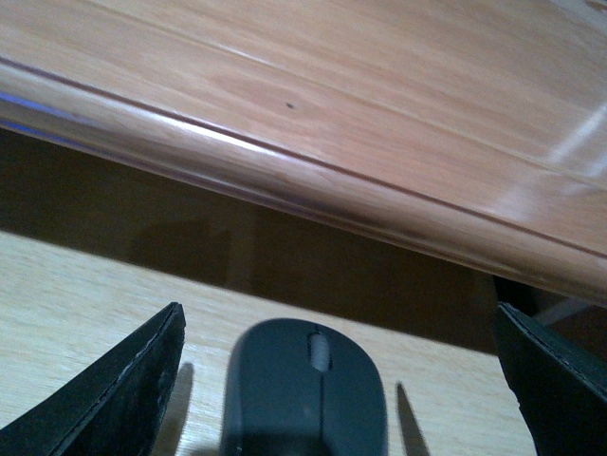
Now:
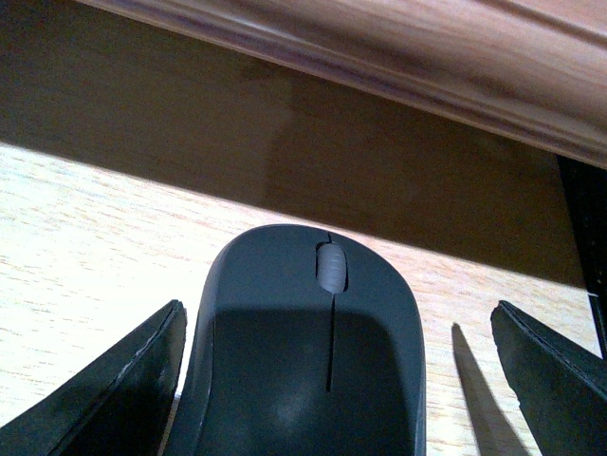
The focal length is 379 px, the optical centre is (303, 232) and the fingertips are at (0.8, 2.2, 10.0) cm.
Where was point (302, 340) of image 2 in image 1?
[300, 405]
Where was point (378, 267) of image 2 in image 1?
[353, 351]
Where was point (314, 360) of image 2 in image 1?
[309, 419]
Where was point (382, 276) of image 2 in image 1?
[356, 358]
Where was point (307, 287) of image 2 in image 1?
[303, 368]
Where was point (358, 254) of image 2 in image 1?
[339, 341]
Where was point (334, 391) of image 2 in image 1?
[322, 441]
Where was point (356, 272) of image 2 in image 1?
[337, 355]
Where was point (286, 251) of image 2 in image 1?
[287, 340]
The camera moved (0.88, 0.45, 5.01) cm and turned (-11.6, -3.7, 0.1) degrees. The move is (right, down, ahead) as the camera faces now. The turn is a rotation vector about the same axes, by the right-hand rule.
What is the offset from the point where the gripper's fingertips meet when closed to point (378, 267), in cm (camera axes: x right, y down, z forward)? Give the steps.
Match in image 1: (353, 351)
Lens distortion: small
With the camera's turn undone = (353, 351) rotated by (11.6, 3.7, -0.1) degrees = (376, 271)
Disparity in y = 271 - 267 = 4 px, too small to triangulate
Depth by eye ≈ 10.7 cm
Right of the camera = (x - centre x) * depth / focal length = (378 - 303) * 10.7 / 379 = 2.1 cm
Down from the camera = (y - centre y) * depth / focal length = (267 - 232) * 10.7 / 379 = 1.0 cm
From the fingertips = (right, down, depth) - fingertips = (2.1, 1.0, 10.7) - (0.8, 2.2, 10.0) = (1.3, -1.2, 0.7) cm
Would the fingertips close on that exact spot? maybe
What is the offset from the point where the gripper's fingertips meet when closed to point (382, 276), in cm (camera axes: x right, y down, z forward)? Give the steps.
Match in image 1: (356, 358)
Lens distortion: small
With the camera's turn undone = (356, 358) rotated by (11.6, 3.7, -0.1) degrees = (378, 278)
Disparity in x = 378 - 382 = -4 px, too small to triangulate
Depth by eye ≈ 10.4 cm
Right of the camera = (x - centre x) * depth / focal length = (382 - 303) * 10.4 / 379 = 2.2 cm
Down from the camera = (y - centre y) * depth / focal length = (276 - 232) * 10.4 / 379 = 1.2 cm
From the fingertips = (right, down, depth) - fingertips = (2.2, 1.2, 10.4) - (0.8, 2.2, 10.0) = (1.4, -1.0, 0.4) cm
Would the fingertips close on that exact spot? maybe
